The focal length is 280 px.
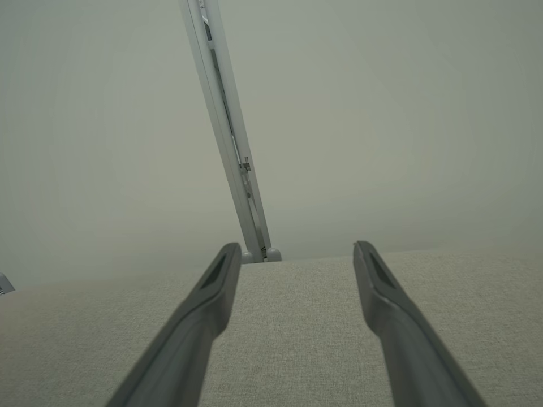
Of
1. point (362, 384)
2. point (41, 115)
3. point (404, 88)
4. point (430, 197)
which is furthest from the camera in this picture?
point (41, 115)

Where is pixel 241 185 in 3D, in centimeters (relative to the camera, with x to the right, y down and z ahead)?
(-7.9, -4.5, 74.0)

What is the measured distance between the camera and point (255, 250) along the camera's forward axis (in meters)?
0.806

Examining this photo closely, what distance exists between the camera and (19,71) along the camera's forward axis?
0.734 meters

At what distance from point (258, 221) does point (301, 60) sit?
401 millimetres

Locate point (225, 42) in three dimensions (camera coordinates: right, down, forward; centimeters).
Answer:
(-9.6, -34.0, 62.7)

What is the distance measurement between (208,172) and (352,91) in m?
0.392

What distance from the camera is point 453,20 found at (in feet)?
1.697

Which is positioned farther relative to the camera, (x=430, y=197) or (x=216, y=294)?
(x=430, y=197)

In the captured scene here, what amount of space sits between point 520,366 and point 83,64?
3.083ft

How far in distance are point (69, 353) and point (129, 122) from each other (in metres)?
0.547

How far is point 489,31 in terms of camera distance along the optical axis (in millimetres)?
508

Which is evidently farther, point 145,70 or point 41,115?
point 41,115

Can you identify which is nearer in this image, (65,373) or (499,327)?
(499,327)

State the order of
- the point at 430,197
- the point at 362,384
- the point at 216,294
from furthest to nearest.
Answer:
the point at 430,197, the point at 362,384, the point at 216,294

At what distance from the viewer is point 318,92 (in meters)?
0.621

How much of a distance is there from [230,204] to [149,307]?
38.2cm

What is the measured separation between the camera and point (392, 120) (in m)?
0.605

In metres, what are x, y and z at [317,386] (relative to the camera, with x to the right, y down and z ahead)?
(0.042, 0.169, 0.242)

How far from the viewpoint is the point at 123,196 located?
0.815 m

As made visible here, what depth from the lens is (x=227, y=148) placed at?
0.710 metres

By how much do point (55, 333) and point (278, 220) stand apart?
0.507m

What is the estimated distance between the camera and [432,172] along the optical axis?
0.623m
